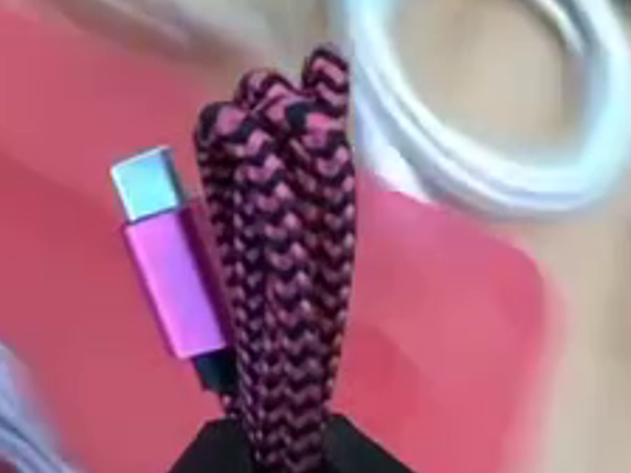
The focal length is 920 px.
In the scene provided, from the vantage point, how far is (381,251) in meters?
0.292

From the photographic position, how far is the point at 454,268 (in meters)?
0.287

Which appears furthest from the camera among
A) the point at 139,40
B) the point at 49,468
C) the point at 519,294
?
the point at 139,40

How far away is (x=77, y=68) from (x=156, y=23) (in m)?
0.037

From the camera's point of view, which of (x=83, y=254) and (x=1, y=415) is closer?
(x=1, y=415)

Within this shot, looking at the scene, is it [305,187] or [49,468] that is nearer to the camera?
[305,187]

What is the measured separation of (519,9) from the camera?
0.417m

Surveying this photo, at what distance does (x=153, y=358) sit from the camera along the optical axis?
287mm

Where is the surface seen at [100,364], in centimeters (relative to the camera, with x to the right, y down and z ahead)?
(-6.9, 4.1, 28.0)

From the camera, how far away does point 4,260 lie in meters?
0.281

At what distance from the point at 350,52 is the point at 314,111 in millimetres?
278

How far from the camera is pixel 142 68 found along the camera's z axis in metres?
0.329

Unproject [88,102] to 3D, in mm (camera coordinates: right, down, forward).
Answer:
(-81, -47, 315)

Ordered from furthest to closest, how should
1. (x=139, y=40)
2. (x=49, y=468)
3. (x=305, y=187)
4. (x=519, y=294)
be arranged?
(x=139, y=40)
(x=519, y=294)
(x=49, y=468)
(x=305, y=187)

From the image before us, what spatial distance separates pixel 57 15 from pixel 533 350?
0.201 meters

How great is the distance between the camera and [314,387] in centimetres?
8.8

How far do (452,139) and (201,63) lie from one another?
0.322ft

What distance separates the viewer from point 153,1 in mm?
338

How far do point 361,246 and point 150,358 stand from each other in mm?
76

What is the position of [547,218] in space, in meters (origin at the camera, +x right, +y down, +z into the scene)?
(0.090, -0.007, 0.377)

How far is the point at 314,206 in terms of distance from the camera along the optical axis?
0.085 m

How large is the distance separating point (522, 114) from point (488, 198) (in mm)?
56

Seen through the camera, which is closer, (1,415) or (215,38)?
(1,415)
